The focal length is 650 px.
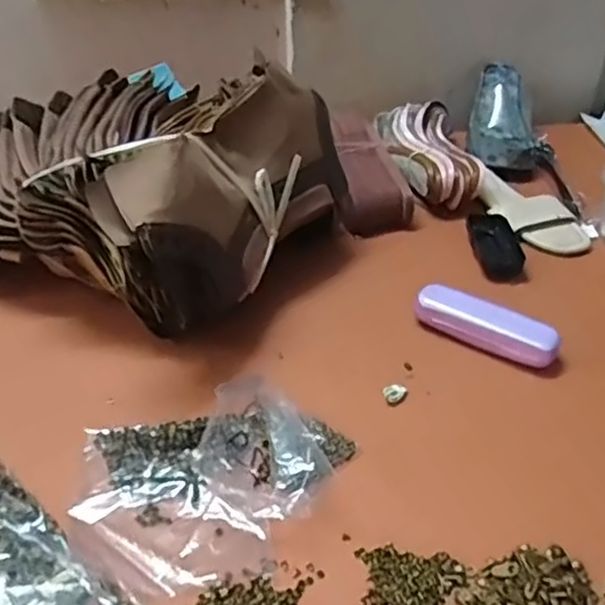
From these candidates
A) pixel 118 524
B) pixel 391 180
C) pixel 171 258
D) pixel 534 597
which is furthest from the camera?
pixel 391 180

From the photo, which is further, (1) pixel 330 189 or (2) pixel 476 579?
(1) pixel 330 189

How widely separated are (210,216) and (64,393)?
0.650 feet

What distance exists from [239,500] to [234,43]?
27.91 inches

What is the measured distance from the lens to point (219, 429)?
0.549 metres

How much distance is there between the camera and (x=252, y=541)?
47.3 centimetres

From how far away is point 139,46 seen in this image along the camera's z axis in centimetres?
92.8

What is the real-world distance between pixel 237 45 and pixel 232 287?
20.43 inches

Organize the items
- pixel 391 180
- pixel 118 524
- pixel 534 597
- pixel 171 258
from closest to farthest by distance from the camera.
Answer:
pixel 534 597 → pixel 118 524 → pixel 171 258 → pixel 391 180

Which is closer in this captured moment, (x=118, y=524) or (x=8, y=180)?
(x=118, y=524)

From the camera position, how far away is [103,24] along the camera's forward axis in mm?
892

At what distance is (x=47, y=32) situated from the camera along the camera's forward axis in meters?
0.903

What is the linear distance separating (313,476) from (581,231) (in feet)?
1.555

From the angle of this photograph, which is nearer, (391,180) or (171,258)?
(171,258)

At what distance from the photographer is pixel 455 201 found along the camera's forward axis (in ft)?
2.655

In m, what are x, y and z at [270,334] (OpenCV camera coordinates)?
(-0.031, 0.032, 0.654)

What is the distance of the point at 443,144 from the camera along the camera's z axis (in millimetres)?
872

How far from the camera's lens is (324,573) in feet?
1.481

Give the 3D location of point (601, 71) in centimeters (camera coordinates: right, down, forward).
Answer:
(48.0, -37.2, 100.3)

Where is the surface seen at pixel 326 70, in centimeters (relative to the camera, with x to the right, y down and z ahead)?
(3.9, -35.8, 100.1)

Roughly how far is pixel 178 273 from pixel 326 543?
24.5 cm

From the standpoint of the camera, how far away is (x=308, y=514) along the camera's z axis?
484 mm

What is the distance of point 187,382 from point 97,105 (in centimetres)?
31.5
